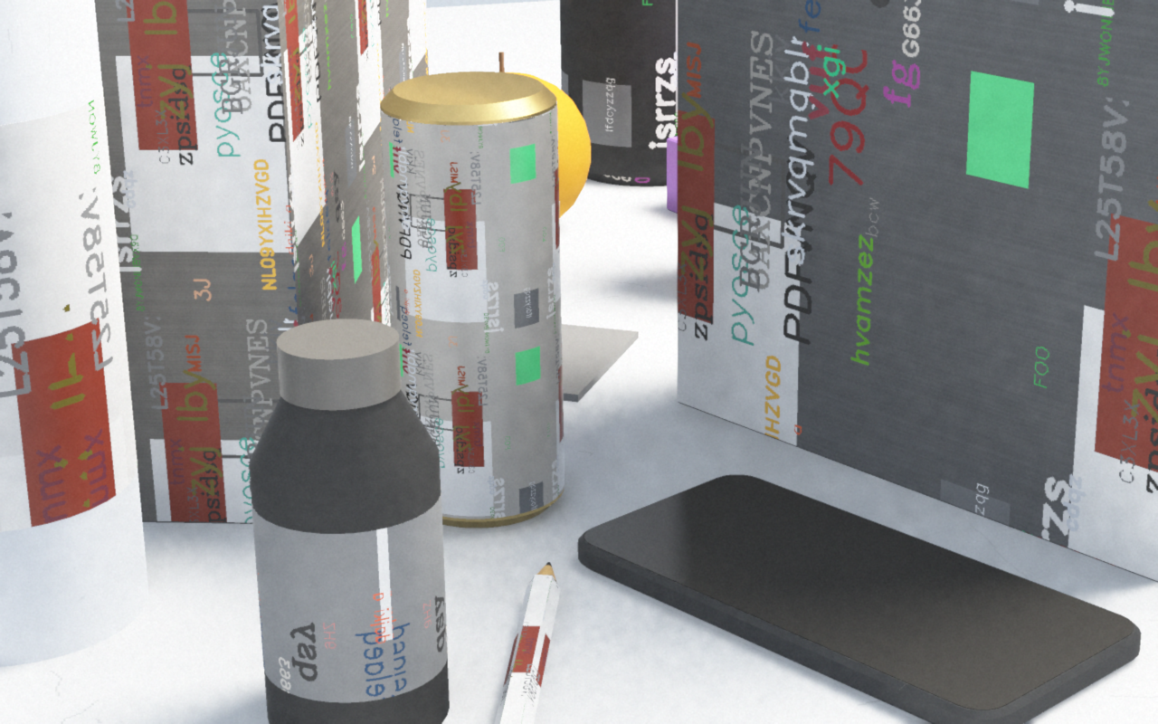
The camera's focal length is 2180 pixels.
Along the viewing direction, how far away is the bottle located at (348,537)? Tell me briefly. Approximately 52.9 cm.
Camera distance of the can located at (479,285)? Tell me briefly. Estimated at 64.6 cm.
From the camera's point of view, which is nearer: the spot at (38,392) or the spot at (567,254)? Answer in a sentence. That would be the spot at (38,392).
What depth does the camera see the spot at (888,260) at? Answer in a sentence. That's 68.2 cm.
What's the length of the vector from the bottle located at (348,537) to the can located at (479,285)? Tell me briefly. Somewhere around 13.7 cm.
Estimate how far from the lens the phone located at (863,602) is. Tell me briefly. Somewhere near 60.7 cm.
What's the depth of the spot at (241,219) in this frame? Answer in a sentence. I'd say 64.8 cm.
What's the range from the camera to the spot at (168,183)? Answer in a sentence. It's about 64.6 cm away.
